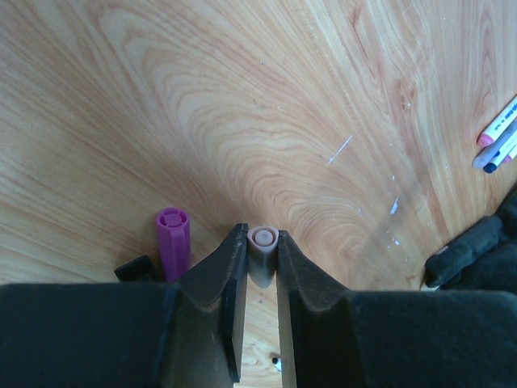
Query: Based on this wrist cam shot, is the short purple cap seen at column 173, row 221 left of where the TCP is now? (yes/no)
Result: yes
